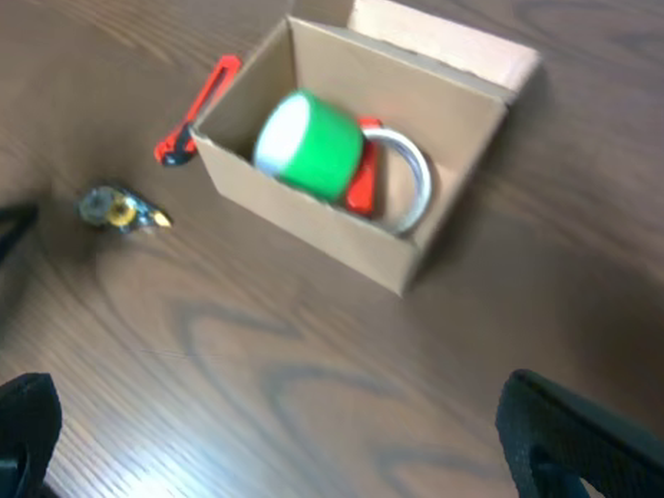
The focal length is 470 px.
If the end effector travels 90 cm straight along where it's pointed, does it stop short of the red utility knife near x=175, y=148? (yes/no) no
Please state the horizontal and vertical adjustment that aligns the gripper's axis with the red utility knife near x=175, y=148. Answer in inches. left: 4.0 in, then down: 1.6 in
